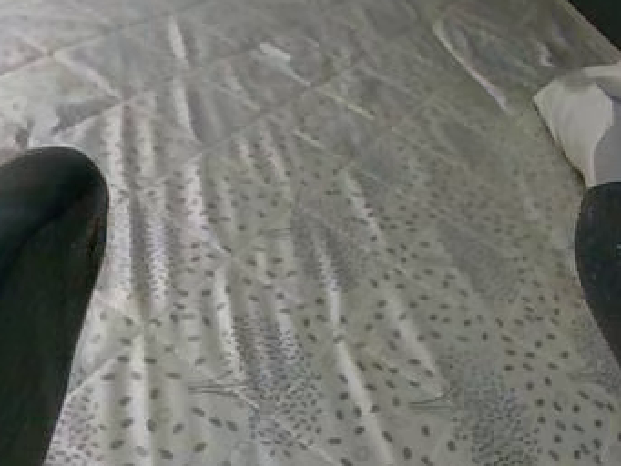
the spot at pixel (x=204, y=299) depth estimate (centimeters) = 52.0
the spot at pixel (x=259, y=51) camera distance (centimeters) = 78.6
depth of the spot at pixel (x=90, y=59) (centimeters) = 68.7
nearer to lens (the spot at pixel (x=305, y=159) / the spot at pixel (x=590, y=301)) = spot at pixel (x=590, y=301)
